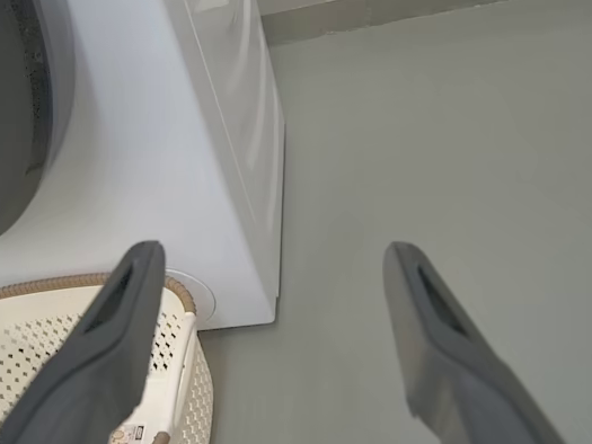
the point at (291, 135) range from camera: 98 centimetres.
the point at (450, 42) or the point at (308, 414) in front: The point at (308, 414).
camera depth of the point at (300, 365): 63 centimetres.
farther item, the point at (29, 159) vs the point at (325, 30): The point at (325, 30).
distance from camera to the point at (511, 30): 112 centimetres.
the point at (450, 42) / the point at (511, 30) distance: 12 centimetres.
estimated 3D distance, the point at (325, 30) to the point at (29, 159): 97 centimetres.
